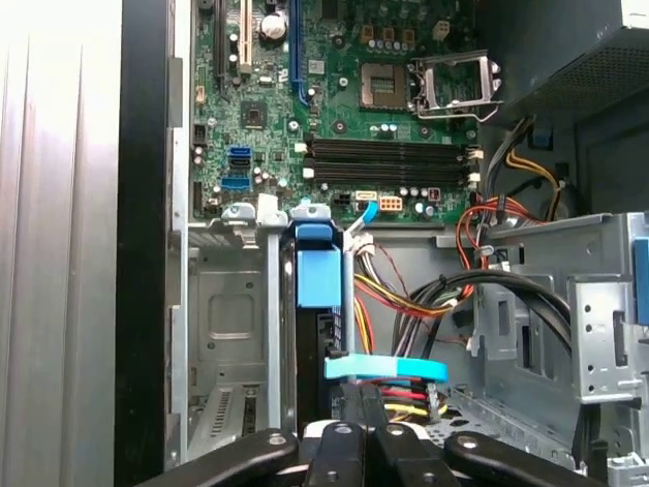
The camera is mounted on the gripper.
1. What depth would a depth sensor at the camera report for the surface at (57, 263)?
The camera is 0.320 m from the surface at (57, 263).
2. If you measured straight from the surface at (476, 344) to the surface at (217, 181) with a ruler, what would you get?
Approximately 0.236 m.
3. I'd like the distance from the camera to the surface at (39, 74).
The camera is 0.326 m from the surface at (39, 74).
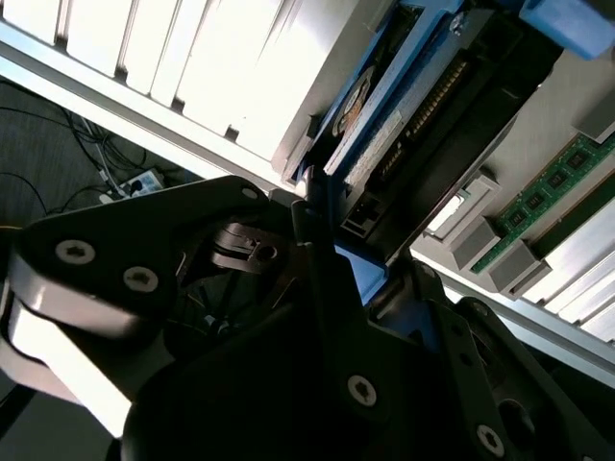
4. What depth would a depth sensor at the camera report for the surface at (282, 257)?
The camera is 0.112 m from the surface at (282, 257).
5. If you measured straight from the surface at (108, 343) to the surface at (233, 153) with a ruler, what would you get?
Approximately 0.212 m.
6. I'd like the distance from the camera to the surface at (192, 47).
The camera is 0.231 m from the surface at (192, 47).
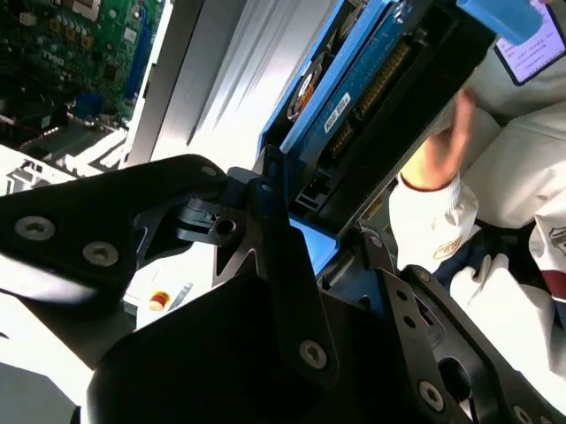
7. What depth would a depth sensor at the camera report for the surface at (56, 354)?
The camera is 0.062 m from the surface at (56, 354).
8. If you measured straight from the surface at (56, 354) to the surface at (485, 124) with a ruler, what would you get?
Approximately 0.725 m.
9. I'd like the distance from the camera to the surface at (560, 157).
The camera is 0.522 m from the surface at (560, 157).
